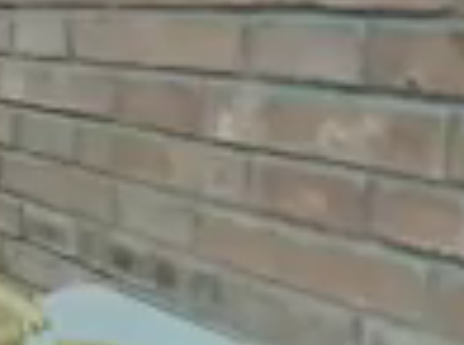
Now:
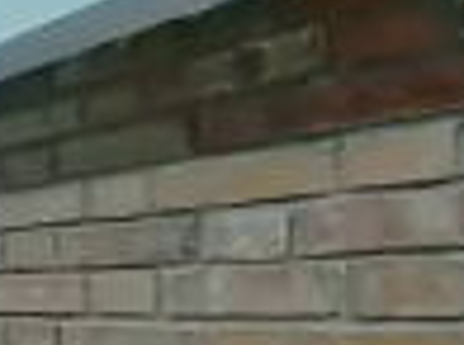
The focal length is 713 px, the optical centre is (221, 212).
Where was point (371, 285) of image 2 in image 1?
out of view
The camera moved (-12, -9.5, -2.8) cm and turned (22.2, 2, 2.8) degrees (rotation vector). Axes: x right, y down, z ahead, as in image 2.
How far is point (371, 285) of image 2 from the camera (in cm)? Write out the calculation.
Match in image 1: out of view, so can't triangulate
Depth by eye ≈ 62.9 cm
